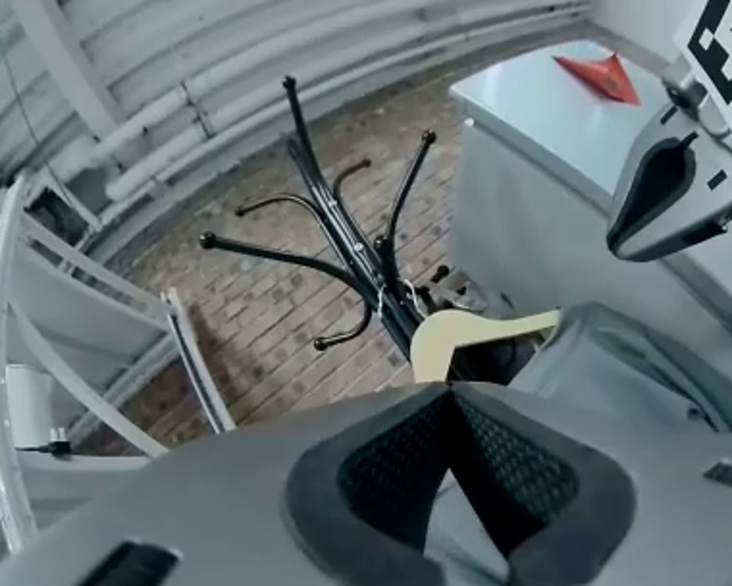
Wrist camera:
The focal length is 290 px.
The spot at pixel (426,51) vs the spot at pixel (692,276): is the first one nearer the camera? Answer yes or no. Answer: No
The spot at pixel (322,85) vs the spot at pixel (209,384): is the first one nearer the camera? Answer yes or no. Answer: No
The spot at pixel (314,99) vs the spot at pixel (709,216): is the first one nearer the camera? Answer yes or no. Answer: No
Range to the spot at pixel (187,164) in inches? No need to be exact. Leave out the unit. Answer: 44
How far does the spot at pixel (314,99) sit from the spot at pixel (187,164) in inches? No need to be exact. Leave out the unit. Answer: 26
